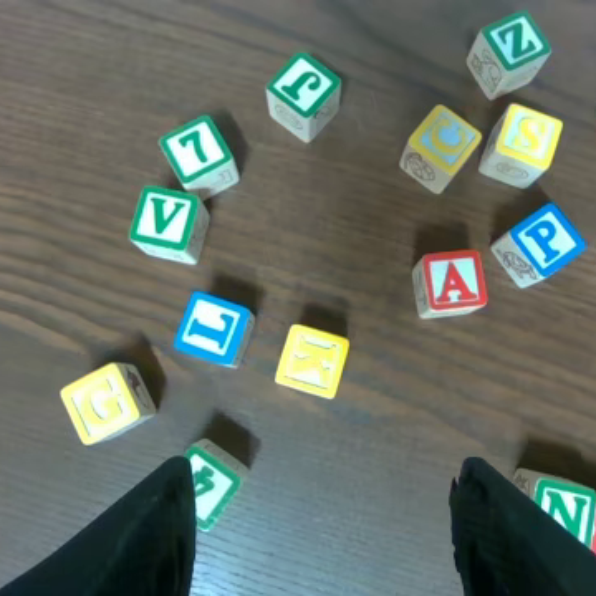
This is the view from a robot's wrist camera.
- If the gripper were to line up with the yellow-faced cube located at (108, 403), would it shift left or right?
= left
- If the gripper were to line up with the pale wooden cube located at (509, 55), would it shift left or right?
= right
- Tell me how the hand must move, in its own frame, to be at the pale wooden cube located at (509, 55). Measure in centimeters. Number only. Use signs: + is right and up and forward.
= [10.3, 6.3, 24.9]
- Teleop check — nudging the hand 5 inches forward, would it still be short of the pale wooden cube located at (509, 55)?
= yep
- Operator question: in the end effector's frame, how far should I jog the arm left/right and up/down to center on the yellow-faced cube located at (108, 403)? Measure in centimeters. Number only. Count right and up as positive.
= [-10.1, -8.6]
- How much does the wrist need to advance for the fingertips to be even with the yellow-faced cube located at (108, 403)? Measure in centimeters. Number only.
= 13.8
